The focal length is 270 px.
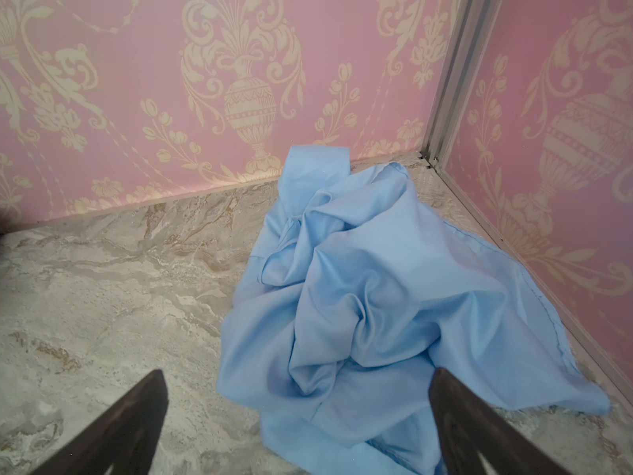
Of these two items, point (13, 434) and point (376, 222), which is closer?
point (376, 222)

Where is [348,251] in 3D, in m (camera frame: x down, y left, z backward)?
(0.010, -0.026, -0.226)

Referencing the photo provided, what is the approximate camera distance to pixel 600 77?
11.04 inches

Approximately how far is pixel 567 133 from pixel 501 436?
377mm

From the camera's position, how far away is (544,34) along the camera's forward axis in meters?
0.320

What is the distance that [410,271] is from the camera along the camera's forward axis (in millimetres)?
212

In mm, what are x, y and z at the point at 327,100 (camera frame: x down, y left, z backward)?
(-207, -16, -428)

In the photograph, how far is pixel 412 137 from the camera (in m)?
0.518

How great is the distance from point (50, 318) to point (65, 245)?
0.425ft

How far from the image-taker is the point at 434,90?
0.461 meters

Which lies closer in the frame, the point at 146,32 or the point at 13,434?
the point at 13,434

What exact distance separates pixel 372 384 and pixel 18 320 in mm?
438

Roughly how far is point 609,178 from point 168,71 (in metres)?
0.524

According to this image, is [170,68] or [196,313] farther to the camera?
[170,68]

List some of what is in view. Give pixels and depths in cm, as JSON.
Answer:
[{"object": "cloth", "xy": [366, 288], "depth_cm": 23.1}]

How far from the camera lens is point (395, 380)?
221mm

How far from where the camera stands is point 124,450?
68 millimetres

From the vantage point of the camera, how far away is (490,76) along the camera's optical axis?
0.398 m
